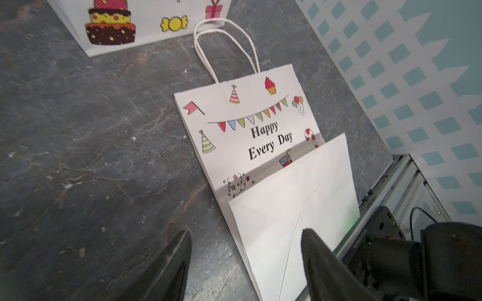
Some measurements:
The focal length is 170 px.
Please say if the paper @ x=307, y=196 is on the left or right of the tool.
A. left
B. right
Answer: B
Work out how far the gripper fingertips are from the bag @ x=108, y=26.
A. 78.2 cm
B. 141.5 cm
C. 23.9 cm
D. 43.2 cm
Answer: C
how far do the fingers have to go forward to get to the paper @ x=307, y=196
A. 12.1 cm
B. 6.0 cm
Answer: A
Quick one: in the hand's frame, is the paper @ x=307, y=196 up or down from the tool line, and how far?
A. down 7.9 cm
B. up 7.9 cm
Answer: A
